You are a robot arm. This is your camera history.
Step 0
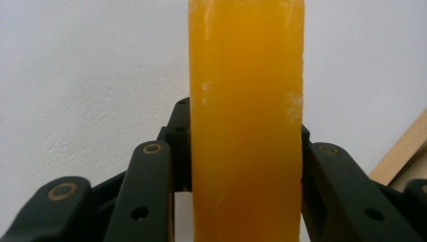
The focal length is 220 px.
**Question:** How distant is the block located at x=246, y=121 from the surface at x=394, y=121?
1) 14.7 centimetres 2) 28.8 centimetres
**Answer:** 1) 14.7 centimetres

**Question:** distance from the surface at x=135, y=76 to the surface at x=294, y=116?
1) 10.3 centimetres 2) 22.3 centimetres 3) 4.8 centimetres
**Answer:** 1) 10.3 centimetres

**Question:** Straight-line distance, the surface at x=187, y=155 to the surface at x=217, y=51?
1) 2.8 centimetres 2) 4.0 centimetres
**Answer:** 2) 4.0 centimetres

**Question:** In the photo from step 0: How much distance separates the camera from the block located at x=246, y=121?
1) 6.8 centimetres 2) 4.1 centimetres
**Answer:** 1) 6.8 centimetres

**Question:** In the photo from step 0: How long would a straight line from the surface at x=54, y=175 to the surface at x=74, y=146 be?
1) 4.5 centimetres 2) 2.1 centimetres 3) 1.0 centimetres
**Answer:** 2) 2.1 centimetres

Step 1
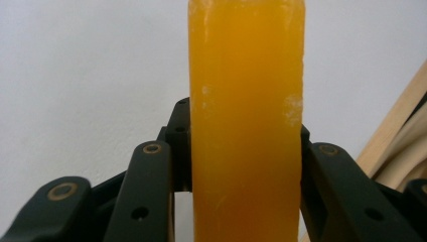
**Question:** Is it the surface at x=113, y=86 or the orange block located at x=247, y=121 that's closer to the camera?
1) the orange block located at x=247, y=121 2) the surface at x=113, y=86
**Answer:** 1) the orange block located at x=247, y=121

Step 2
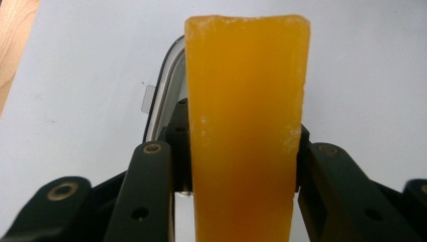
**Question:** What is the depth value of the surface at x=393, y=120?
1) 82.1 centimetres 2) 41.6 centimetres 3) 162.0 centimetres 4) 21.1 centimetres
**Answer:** 4) 21.1 centimetres

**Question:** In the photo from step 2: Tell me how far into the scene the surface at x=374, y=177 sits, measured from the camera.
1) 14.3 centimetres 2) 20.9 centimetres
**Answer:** 2) 20.9 centimetres

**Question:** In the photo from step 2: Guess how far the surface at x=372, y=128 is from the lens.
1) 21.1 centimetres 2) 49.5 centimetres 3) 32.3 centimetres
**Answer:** 1) 21.1 centimetres

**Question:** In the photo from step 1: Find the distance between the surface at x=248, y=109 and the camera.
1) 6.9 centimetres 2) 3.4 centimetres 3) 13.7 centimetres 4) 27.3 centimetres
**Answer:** 1) 6.9 centimetres

